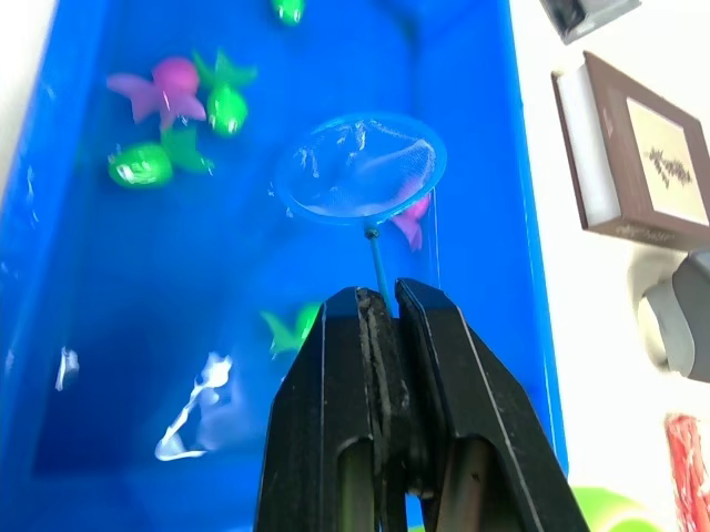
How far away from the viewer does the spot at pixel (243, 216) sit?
Looks like 19.6 cm.
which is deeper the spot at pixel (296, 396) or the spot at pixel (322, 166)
The spot at pixel (322, 166) is farther.
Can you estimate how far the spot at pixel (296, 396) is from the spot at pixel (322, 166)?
That's roughly 14.2 cm.
